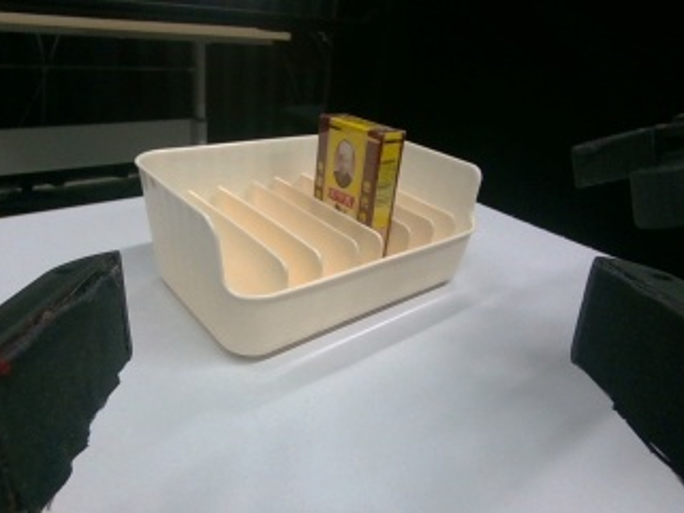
1. What's the 3D distance the spot at pixel (479, 390) to the box at (360, 169) (cm)?
approx. 15.6 cm
2. distance from camera to the spot at pixel (48, 490) (cm)?
approx. 6.1 cm
3. Report the depth value at the spot at pixel (146, 285). Answer in cm.
approx. 33.0 cm
4. Compute the norm of the vector from the spot at pixel (368, 30) to the spot at pixel (554, 281). Answer in cm.
approx. 110.9 cm
